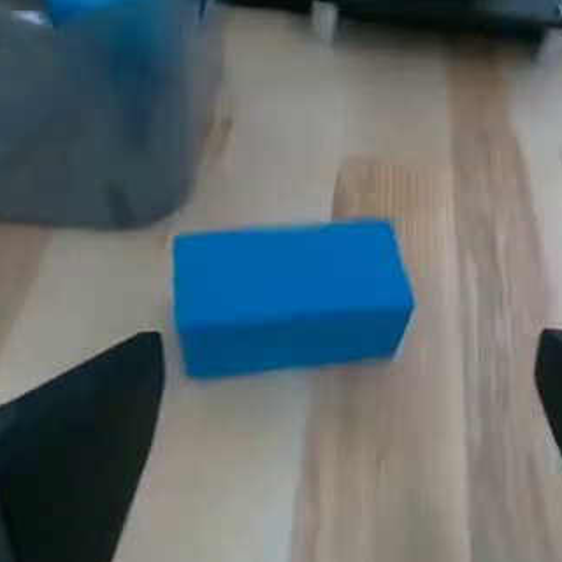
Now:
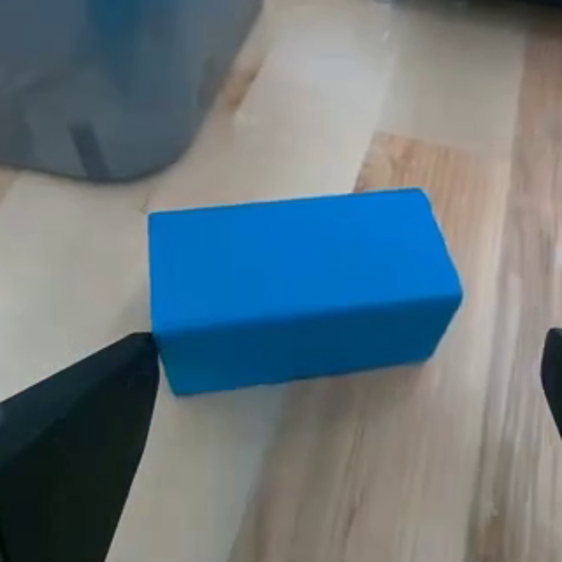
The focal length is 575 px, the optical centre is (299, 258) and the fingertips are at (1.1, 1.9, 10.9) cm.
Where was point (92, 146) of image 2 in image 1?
[120, 200]
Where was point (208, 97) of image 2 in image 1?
[200, 148]
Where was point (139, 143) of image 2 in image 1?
[151, 191]
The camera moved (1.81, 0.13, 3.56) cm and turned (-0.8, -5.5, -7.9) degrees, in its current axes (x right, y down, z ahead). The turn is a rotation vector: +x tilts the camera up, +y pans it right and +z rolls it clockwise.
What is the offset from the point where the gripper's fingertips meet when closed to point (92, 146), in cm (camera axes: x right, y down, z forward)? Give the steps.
In image 1: (120, 200)
Lens distortion: small
Without the rotation = (120, 200) rotated by (0.8, 5.5, 7.9) degrees = (188, 174)
Parallax in x = 188 - 92 = 96 px
Pixels from centre = 188 - 299 = -111 px
Depth = (focal length * move right - pixels from centre * move ahead) / parallax = (575 * 1.81 - (-111) * 3.56) / 96 = (1040.75 - (-395.16)) / 96 = 1435.91 / 96 = 15.0 cm
Right of the camera = (x - centre x) * depth / focal length = (92 - 299) * 15.0 / 575 = -5.4 cm
Down from the camera = (y - centre y) * depth / focal length = (146 - 258) * 15.0 / 575 = -2.9 cm
Offset = (right, down, depth) - fingertips = (-5.4, -2.9, 15.0) - (1.1, 1.9, 10.9) = (-6.5, -4.8, 4.1) cm
Between the fingers? no
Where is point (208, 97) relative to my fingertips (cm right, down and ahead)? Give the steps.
In image 1: (200, 148)
Lens distortion: small
Without the rotation = (200, 148) rotated by (0.8, 5.5, 7.9) degrees = (272, 132)
Parallax in x = 272 - 208 = 64 px
Pixels from centre = 272 - 299 = -27 px
Depth = (focal length * move right - pixels from centre * move ahead) / parallax = (575 * 1.81 - (-27) * 3.56) / 64 = (1040.75 - (-96.12)) / 64 = 1136.87 / 64 = 17.8 cm
Right of the camera = (x - centre x) * depth / focal length = (208 - 299) * 17.8 / 575 = -2.8 cm
Down from the camera = (y - centre y) * depth / focal length = (97 - 258) * 17.8 / 575 = -5.0 cm
Offset = (right, down, depth) - fingertips = (-2.8, -5.0, 17.8) - (1.1, 1.9, 10.9) = (-3.9, -6.9, 6.9) cm
Between the fingers? no
